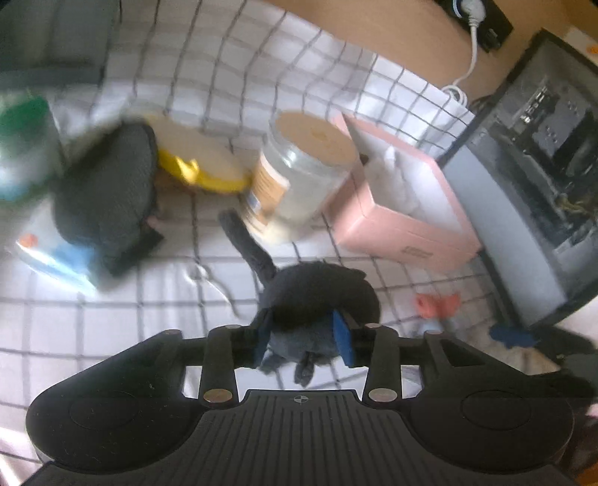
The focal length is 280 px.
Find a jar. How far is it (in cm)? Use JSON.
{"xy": [306, 157], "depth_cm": 18.6}
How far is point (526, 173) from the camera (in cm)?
31.2
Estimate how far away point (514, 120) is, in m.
0.315
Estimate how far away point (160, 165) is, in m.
0.172
